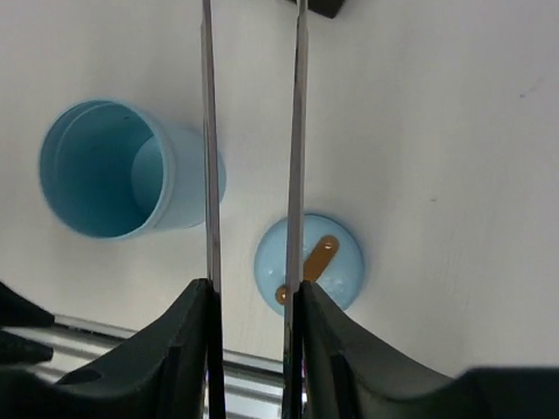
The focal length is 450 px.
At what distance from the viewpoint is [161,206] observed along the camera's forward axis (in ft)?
1.065

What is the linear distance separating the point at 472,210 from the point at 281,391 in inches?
10.43

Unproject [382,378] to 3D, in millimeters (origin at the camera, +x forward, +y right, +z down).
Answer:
(71, 16, 27)

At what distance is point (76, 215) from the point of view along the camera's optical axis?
0.351 m

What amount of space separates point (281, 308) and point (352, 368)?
37.4 cm

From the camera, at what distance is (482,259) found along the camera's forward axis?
0.435m

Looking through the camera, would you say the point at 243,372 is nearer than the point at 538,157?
No

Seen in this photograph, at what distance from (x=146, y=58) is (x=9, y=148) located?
0.630ft

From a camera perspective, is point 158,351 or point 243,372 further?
point 243,372

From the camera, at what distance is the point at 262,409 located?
470mm

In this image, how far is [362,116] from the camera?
1.473 feet

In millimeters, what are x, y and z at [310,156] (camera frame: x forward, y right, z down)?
(457, 30, -53)

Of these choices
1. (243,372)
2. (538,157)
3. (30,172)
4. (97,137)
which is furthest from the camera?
(30,172)

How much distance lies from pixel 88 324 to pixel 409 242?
36.1cm

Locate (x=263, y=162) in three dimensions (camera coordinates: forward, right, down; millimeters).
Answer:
(464, -16, -48)

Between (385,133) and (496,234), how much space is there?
0.142 meters

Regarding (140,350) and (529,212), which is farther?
(529,212)

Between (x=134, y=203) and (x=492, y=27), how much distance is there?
0.388 metres

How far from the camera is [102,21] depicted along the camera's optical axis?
0.487 metres

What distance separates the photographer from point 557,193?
42.5 centimetres

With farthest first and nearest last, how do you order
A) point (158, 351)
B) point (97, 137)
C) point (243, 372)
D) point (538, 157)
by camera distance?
point (243, 372)
point (538, 157)
point (97, 137)
point (158, 351)

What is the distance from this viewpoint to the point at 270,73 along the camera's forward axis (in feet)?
1.513

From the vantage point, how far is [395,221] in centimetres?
44.6
